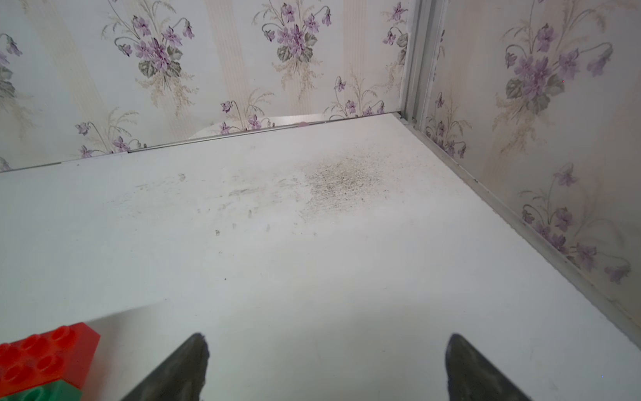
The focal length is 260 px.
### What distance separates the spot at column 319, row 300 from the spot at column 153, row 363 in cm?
12.8 cm

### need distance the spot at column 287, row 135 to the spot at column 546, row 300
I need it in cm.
38.2 cm

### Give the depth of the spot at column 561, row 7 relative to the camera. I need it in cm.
26.7 cm

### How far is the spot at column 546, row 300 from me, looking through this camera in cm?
21.2 cm

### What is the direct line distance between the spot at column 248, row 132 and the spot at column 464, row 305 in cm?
42.0 cm

